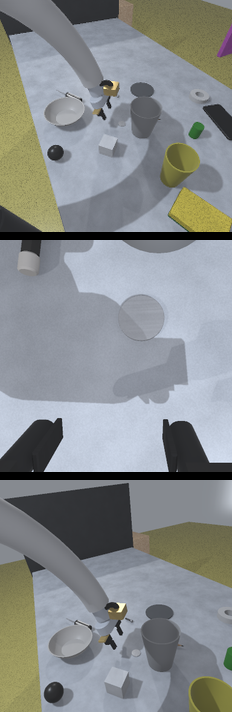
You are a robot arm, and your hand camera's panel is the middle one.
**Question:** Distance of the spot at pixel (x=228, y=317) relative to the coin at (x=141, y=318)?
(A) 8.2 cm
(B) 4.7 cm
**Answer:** (B) 4.7 cm

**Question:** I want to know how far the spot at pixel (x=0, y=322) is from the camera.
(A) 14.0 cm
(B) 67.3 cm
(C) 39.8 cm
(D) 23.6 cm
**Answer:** (A) 14.0 cm

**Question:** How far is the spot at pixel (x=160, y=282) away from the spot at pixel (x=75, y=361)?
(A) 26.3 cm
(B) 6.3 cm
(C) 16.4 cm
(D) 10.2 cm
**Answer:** (B) 6.3 cm

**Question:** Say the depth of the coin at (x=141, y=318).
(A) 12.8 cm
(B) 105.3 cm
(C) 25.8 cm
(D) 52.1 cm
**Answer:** (A) 12.8 cm

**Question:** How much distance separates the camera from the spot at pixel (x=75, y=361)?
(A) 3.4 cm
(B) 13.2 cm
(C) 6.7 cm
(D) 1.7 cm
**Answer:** (B) 13.2 cm

